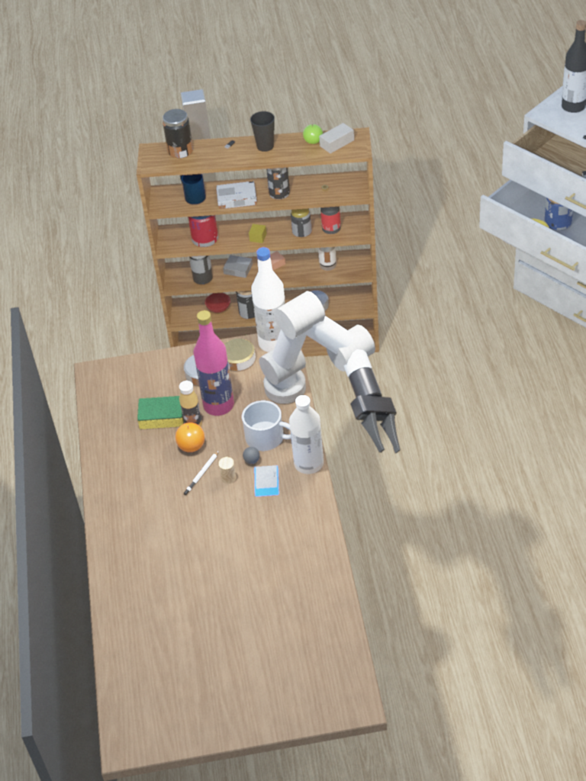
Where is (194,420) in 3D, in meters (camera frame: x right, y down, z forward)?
(-0.231, 0.071, 3.248)

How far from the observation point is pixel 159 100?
19.021ft

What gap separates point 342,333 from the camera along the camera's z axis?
3.10 metres

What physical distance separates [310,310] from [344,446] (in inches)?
57.87

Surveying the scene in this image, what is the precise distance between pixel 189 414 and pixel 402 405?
144.6 centimetres

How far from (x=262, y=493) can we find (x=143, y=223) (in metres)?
2.36

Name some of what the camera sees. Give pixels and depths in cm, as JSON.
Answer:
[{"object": "can", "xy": [239, 354], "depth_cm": 338.5}]

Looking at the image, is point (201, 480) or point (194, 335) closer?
point (201, 480)

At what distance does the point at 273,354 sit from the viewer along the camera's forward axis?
322.2cm

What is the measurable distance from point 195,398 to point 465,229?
7.137 feet

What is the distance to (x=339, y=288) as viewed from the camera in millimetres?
4686

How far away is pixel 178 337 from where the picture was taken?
481.5 cm

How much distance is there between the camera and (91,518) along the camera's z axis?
3117mm

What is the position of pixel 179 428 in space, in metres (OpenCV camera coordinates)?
(-0.264, 0.088, 3.207)

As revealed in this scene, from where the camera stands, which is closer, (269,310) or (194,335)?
(269,310)

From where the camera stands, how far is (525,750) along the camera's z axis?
368.2 centimetres

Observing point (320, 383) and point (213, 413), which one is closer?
point (213, 413)

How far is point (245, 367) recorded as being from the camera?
11.114 ft
